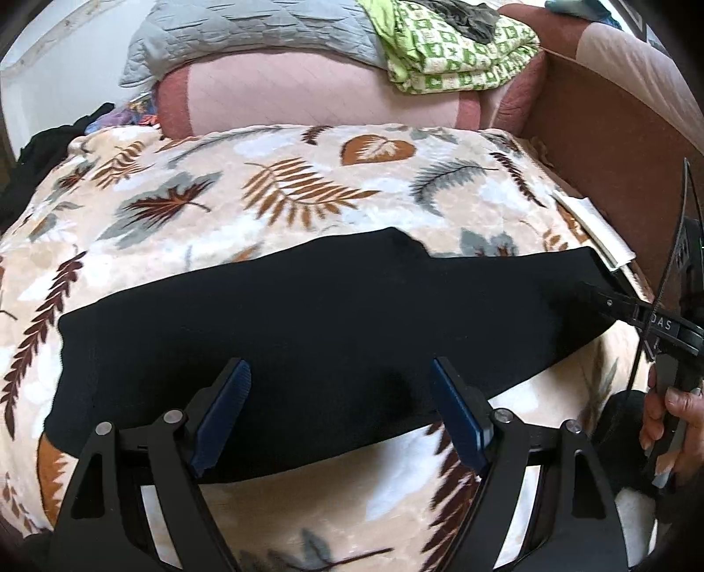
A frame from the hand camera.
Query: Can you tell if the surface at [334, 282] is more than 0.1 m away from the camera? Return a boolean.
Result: true
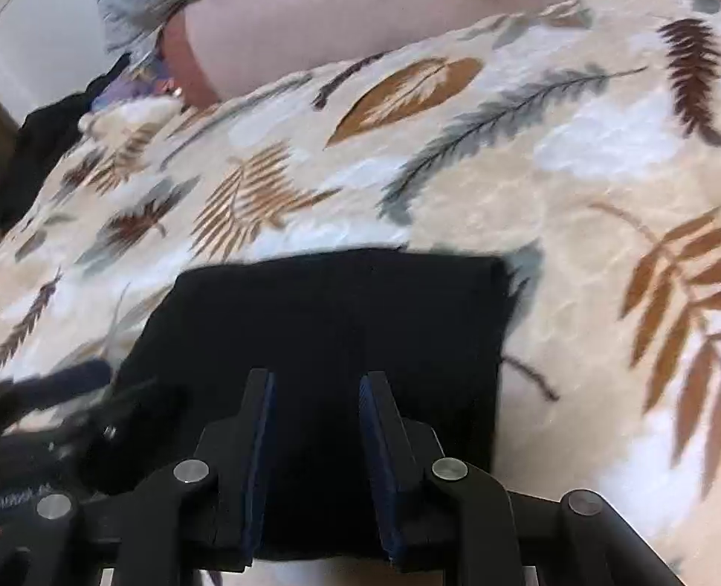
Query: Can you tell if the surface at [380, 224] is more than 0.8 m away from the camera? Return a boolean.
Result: false
